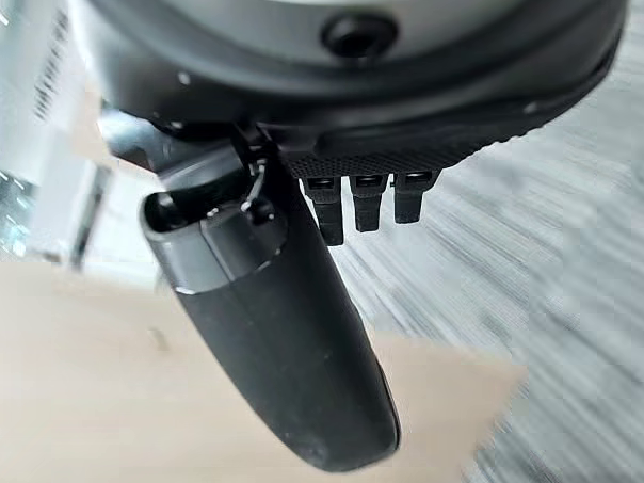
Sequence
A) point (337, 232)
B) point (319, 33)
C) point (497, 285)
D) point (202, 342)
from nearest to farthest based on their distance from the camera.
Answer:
point (319, 33) → point (337, 232) → point (202, 342) → point (497, 285)

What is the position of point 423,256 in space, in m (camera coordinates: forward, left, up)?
(0.833, -0.263, -0.040)

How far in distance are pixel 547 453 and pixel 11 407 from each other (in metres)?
0.699

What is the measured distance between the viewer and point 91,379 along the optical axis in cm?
16.3

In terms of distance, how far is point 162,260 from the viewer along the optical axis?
0.194ft

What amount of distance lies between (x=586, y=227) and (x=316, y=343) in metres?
0.700

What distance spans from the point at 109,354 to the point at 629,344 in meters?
0.674

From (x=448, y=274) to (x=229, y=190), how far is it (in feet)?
2.545

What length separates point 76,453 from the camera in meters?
0.167

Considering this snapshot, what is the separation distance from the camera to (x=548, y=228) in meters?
0.627

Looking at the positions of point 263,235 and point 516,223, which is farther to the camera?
point 516,223

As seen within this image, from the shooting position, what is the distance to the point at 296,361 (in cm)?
6.8

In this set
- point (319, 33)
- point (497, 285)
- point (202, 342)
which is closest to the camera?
point (319, 33)

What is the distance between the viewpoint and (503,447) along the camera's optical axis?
1.868 feet

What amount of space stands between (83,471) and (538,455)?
0.656 m

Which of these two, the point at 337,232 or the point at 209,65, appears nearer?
the point at 209,65

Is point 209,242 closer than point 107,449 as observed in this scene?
Yes

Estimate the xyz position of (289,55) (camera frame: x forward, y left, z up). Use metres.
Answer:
(0.045, 0.004, 0.025)

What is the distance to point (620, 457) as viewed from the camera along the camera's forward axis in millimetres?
451

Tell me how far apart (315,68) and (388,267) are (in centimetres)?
89.4

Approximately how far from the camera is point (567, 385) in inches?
20.79

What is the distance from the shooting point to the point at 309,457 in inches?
3.26

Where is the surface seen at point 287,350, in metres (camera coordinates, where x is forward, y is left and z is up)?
(0.066, 0.007, -0.023)
